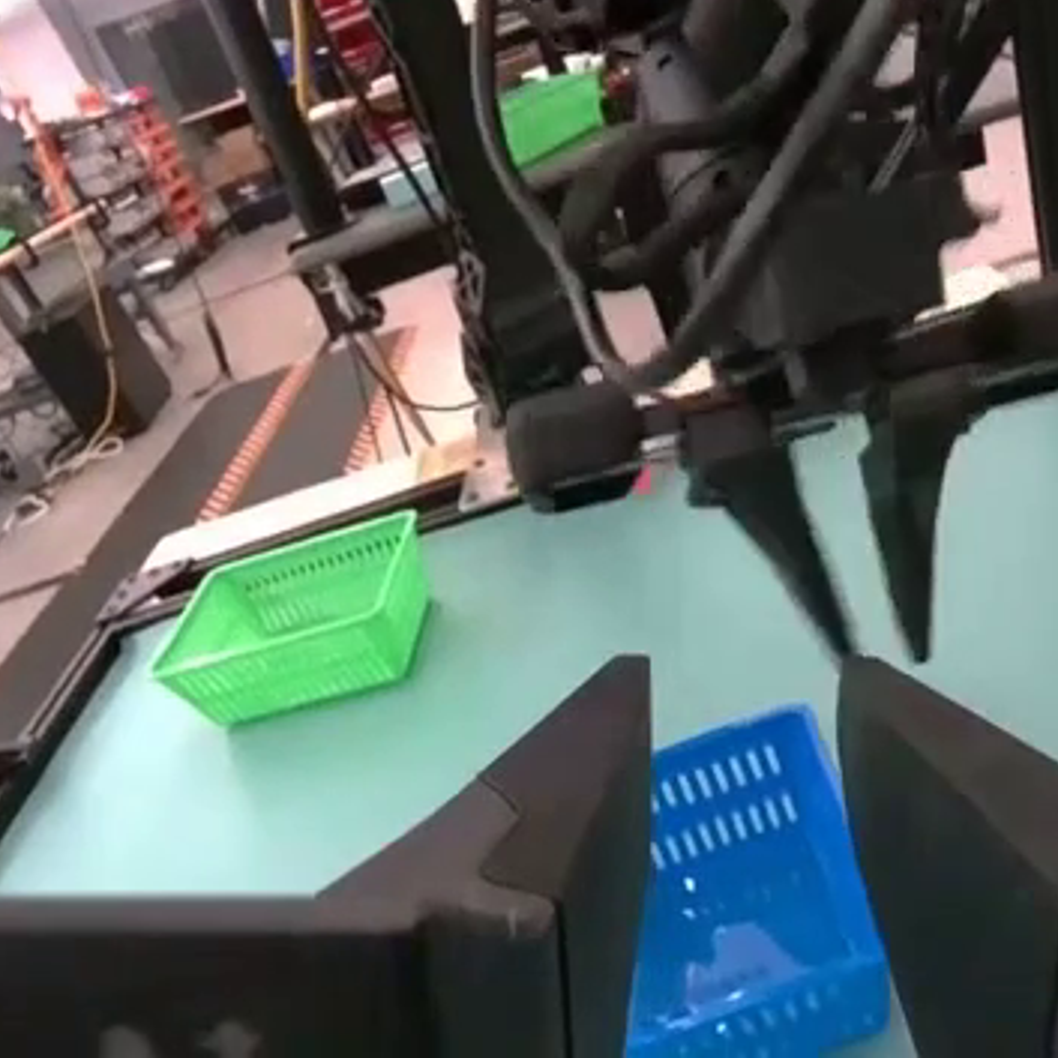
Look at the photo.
[INFO] 3D dist the green basket at column 334, row 579 to the blue basket at column 759, row 951: 41 centimetres
[INFO] object width the green basket at column 334, row 579: 17 centimetres
[INFO] the green basket at column 334, row 579 depth value: 65 centimetres
